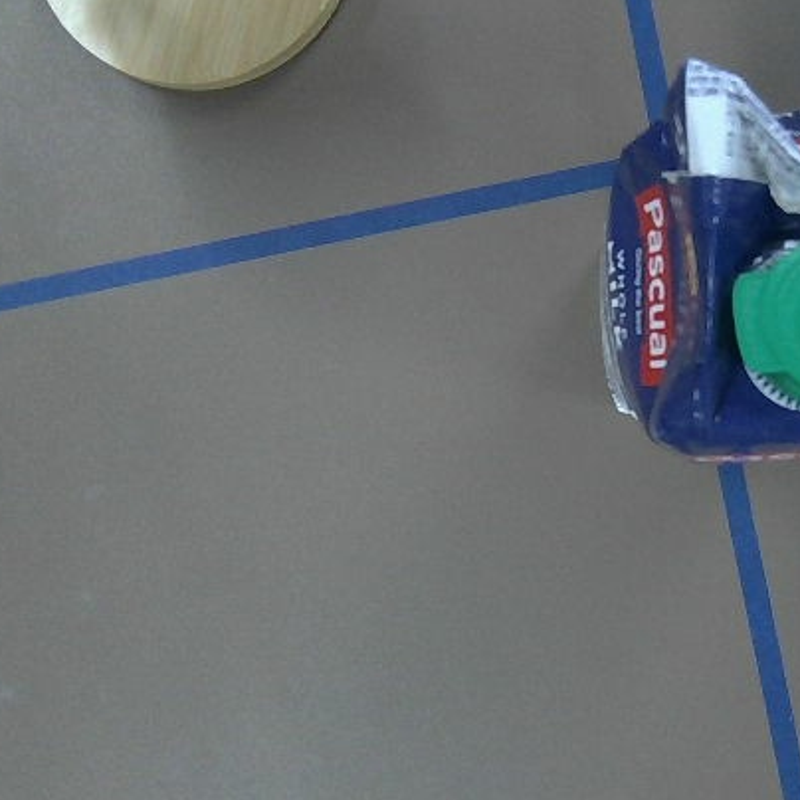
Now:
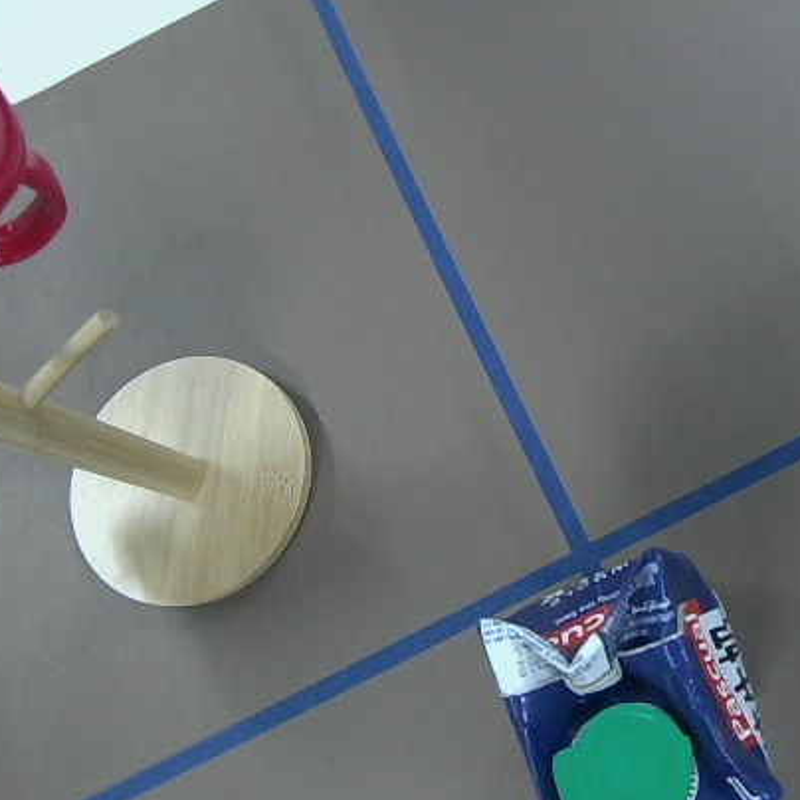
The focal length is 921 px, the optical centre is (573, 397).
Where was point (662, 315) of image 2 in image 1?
out of view
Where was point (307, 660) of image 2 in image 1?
[306, 192]
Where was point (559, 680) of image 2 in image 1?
[764, 182]
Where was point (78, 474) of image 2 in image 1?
out of view
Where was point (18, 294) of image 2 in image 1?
out of view
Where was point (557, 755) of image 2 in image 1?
[741, 278]
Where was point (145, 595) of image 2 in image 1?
[114, 57]
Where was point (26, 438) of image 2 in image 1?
out of view
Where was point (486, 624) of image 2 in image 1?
[698, 65]
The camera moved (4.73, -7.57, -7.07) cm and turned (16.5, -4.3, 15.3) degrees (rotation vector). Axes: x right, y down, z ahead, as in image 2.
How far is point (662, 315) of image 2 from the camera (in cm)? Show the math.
Same point in image 1: out of view, so can't triangulate
Depth ≈ 47.0 cm
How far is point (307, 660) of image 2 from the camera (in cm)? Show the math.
Same point in image 1: (306, 192)
Lens distortion: small
With the camera's turn undone = (306, 192) rotated by (-16.5, 4.3, -15.3) degrees = (373, 525)
Parallax in y = 525 - 660 = -135 px
Pixels from centre = 525 - 397 = 128 px
Depth = (focal length · move down - pixels from centre · move ahead) / parallax = (921 · (-7.57) - 128 · (-7.07)) / (-135) = (-6971.97 - (-904.96)) / (-135) = -6067.01 / (-135) = 44.9 cm
